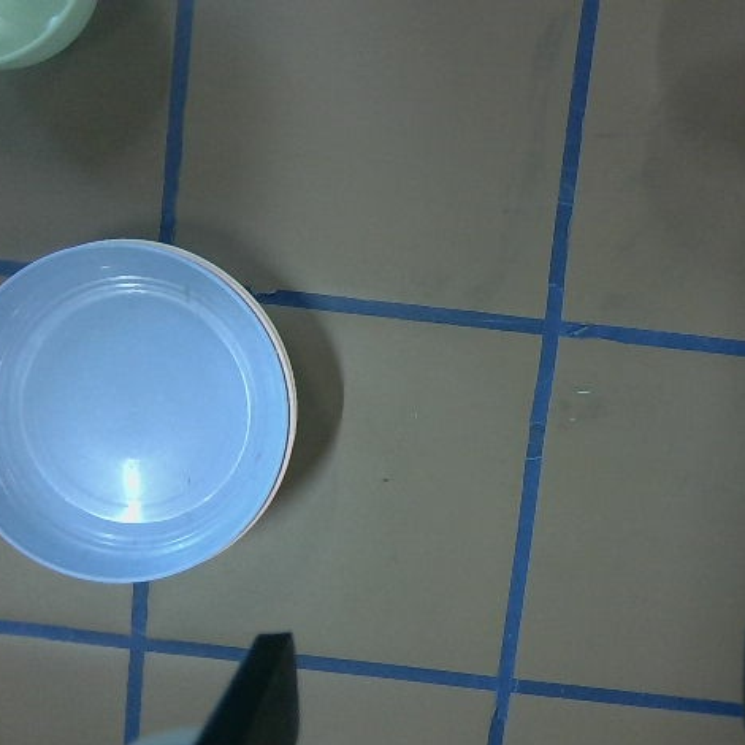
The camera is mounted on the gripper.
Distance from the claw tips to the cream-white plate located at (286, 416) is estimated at 313 millimeters.
